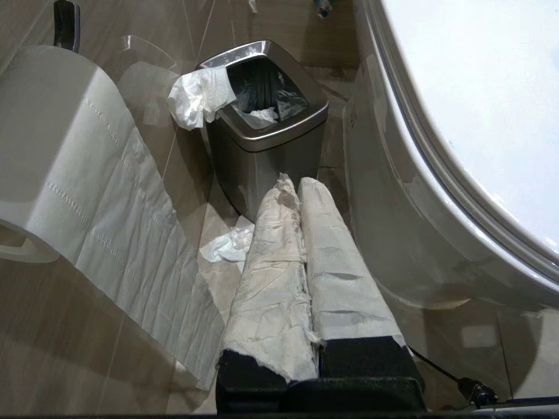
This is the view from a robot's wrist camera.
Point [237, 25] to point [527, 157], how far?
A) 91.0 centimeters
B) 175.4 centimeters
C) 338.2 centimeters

A) 91.0 centimeters

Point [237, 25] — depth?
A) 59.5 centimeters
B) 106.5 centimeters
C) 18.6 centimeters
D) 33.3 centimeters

B) 106.5 centimeters

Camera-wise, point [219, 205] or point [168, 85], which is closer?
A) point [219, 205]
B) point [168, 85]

B) point [168, 85]

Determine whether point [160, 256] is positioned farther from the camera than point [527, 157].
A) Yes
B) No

B) No

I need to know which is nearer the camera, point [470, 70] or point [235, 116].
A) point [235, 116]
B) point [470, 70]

B) point [470, 70]

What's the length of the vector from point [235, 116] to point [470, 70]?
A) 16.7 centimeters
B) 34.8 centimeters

B) 34.8 centimeters

